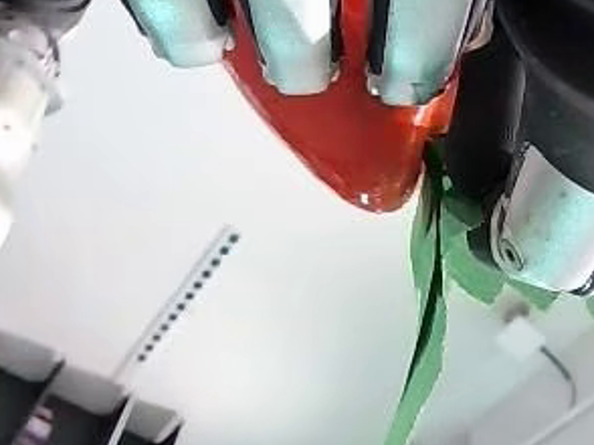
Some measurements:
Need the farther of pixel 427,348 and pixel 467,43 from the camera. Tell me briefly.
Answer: Farther: pixel 427,348
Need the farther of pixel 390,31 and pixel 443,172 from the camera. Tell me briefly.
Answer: Farther: pixel 443,172
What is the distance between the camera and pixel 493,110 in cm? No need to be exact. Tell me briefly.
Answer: Pixel 493,110 sits about 12 cm away.
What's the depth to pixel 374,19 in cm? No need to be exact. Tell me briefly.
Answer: Somewhere near 10 cm.
